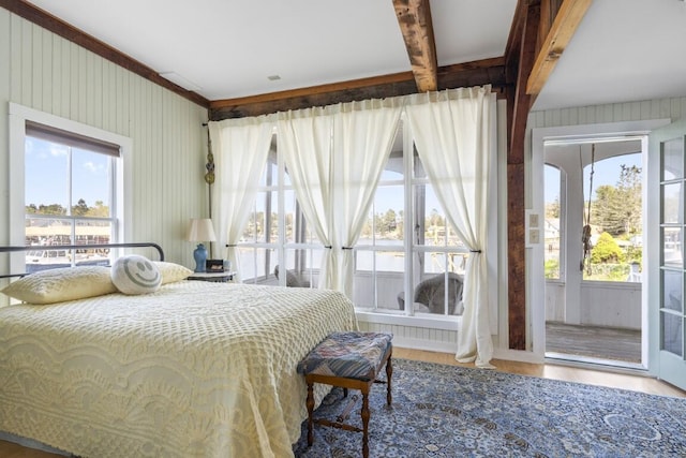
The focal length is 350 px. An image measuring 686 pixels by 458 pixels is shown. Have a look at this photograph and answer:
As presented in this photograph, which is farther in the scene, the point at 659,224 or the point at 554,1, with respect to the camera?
the point at 659,224

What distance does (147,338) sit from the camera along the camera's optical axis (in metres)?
1.56

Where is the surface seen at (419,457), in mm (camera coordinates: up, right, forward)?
(-1187, 398, 1826)

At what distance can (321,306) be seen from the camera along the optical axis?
2.31m

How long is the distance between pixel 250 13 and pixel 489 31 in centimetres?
184

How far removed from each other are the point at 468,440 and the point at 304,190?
8.76 ft

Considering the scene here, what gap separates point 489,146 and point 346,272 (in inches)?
71.6

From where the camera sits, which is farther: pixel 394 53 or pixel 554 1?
pixel 394 53

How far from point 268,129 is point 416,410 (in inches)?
124

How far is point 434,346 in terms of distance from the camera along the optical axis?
345cm

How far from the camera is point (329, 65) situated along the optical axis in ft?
11.0

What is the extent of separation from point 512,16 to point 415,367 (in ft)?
9.29

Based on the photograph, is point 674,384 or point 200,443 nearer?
point 200,443

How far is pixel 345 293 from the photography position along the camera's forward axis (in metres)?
3.62

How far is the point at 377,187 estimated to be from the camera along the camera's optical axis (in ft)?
11.9

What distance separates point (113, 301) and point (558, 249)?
5.29 meters

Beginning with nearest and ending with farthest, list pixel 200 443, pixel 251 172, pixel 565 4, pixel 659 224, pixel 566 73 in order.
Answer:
pixel 200 443 < pixel 565 4 < pixel 566 73 < pixel 659 224 < pixel 251 172

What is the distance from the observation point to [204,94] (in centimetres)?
408

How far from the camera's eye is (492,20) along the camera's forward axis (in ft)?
8.60

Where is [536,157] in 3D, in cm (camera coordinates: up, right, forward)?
(66, 177, 322)

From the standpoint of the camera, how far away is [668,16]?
185 cm

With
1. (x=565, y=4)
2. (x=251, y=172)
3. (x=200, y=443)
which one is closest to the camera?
(x=200, y=443)

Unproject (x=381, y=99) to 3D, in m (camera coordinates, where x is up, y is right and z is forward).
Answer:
(1.30, 0.38, 3.53)
